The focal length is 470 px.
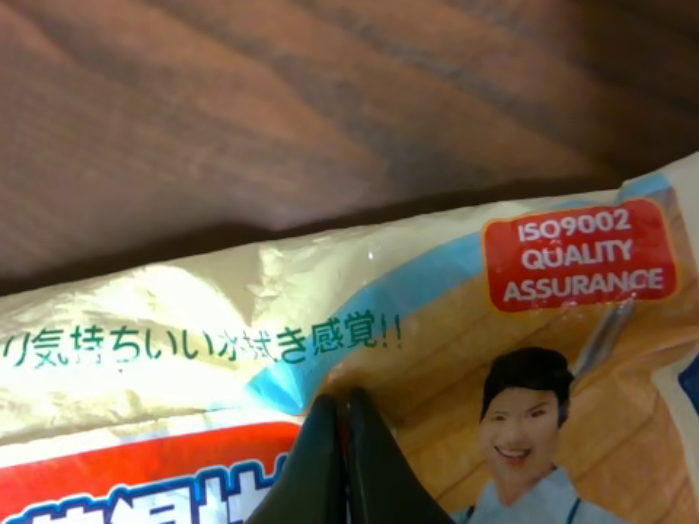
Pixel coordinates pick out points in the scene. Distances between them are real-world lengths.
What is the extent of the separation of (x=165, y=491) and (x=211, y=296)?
0.135ft

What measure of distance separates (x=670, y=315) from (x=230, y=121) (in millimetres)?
97

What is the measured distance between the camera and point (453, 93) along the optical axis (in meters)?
0.098

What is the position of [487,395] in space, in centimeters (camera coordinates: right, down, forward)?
(2.6, 2.5, 9.1)

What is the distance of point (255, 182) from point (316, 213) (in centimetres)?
1.6

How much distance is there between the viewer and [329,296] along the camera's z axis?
93 millimetres

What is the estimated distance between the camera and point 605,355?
8.9 cm

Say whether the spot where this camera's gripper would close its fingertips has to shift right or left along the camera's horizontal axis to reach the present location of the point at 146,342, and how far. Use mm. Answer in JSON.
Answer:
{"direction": "left", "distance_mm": 38}

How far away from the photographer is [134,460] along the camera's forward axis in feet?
0.314

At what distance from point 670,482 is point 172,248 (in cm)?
11.3

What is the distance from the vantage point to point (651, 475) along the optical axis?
8.8 cm

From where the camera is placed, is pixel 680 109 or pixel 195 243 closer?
pixel 680 109

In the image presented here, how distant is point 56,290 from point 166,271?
30mm

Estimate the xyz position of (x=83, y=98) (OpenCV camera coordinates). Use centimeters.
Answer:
(-6.6, -4.1, 11.3)

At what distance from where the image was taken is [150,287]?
0.327 ft

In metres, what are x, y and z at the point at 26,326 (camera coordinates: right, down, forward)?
(-0.071, 0.014, 0.101)

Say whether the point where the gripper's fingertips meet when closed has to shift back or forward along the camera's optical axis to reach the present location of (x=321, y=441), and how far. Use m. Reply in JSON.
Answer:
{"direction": "back", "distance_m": 0.022}

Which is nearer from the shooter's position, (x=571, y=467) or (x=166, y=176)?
(x=571, y=467)

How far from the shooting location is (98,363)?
96 millimetres

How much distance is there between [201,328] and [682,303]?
9.1cm

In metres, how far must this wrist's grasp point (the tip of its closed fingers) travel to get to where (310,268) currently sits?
0.033

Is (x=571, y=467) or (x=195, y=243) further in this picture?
(x=195, y=243)

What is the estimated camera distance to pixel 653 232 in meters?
0.086

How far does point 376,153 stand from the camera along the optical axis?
0.332 ft

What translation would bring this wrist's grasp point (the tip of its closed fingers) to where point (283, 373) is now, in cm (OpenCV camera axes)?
(-0.9, -1.2, -0.1)
